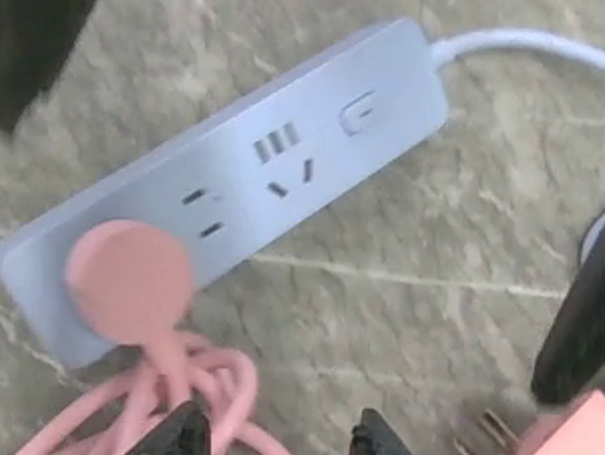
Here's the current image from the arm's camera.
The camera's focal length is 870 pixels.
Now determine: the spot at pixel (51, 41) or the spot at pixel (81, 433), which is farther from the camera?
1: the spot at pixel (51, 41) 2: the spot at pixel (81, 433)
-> 2: the spot at pixel (81, 433)
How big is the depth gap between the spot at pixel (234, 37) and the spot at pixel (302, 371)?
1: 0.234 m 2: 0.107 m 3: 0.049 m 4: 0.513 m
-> 3: 0.049 m
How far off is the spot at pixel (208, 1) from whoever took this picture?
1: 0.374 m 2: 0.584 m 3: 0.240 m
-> 1: 0.374 m
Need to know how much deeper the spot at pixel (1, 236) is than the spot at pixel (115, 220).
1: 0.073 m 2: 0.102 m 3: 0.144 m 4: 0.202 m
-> 1: 0.073 m
